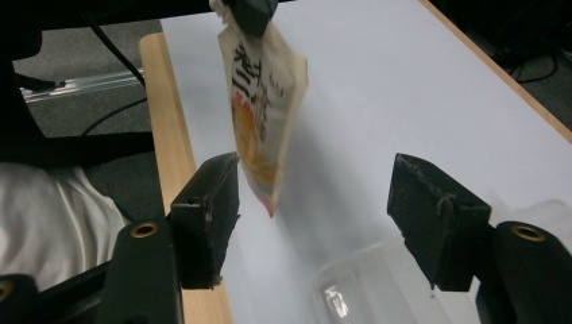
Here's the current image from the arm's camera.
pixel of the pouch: (262, 101)
